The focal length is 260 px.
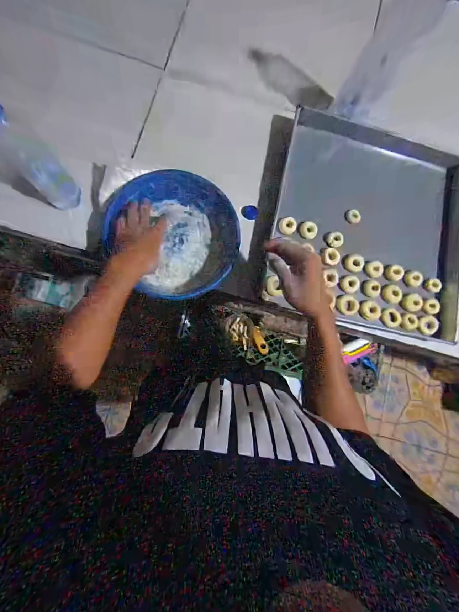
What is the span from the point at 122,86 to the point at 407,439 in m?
2.00

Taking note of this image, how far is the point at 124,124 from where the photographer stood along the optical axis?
0.62 metres

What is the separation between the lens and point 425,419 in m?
1.48

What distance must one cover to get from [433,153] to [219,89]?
0.57 metres

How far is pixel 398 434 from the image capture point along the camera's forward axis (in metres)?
1.50

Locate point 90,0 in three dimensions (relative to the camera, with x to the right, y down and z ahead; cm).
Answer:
(-27.5, -60.4, 51.0)

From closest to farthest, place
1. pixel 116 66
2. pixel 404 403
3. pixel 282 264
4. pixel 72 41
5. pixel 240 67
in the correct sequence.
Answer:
pixel 282 264
pixel 72 41
pixel 116 66
pixel 240 67
pixel 404 403

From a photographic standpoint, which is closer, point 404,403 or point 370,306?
point 370,306

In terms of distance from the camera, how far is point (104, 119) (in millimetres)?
597

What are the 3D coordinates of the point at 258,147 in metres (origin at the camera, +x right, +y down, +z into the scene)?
(0.082, -0.445, 0.721)

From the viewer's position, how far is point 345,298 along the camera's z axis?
1.954ft

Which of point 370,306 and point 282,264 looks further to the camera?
point 370,306

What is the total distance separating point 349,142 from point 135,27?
21.21 inches

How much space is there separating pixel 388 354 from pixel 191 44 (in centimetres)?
160.8

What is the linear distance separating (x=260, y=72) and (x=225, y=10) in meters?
0.14

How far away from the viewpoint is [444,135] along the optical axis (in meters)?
0.74

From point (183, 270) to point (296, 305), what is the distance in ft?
0.90

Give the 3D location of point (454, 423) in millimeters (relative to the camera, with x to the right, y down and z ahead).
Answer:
(1303, 680, 1488)

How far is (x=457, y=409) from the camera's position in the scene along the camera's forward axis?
1503mm

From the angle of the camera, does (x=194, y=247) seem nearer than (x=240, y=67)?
Yes

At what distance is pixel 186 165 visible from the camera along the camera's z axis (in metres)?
0.72

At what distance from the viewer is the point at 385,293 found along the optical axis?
614 millimetres

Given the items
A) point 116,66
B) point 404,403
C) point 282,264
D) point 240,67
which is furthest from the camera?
point 404,403
